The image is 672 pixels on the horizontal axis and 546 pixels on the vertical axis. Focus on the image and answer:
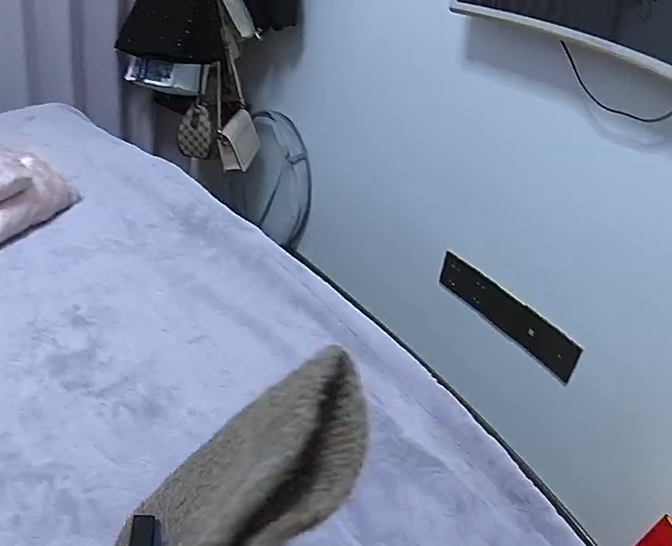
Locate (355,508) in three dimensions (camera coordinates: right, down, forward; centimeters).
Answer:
(1.9, 15.3, 34.6)

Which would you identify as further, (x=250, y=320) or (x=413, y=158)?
(x=413, y=158)

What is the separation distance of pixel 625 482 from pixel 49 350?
1.064 metres

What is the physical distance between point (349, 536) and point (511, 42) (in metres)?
1.063

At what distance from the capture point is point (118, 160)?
0.850 meters

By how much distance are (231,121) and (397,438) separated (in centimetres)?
147.1

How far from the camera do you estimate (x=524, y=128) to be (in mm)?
1090

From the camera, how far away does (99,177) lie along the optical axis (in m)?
0.776

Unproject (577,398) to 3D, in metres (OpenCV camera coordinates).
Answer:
(0.520, 0.224, 1.065)

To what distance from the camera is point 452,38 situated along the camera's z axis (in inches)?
46.76

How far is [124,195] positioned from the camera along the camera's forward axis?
72.4cm

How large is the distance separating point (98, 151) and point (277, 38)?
104.8 centimetres

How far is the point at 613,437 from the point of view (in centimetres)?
99.1

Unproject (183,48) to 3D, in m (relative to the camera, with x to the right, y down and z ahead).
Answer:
(-0.385, -0.656, 1.452)

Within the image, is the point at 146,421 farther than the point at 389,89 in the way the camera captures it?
No

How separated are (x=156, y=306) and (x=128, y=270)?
0.265ft

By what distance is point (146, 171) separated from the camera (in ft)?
2.642

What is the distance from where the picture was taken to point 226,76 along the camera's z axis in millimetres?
1686

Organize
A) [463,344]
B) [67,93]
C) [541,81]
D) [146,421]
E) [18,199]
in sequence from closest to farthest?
[146,421] → [18,199] → [541,81] → [463,344] → [67,93]

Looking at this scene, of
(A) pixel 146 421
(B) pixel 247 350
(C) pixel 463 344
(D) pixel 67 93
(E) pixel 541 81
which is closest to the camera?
(A) pixel 146 421

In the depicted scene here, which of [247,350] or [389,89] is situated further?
[389,89]

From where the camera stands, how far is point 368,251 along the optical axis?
1578 millimetres

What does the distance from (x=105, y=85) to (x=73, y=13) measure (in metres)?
0.273
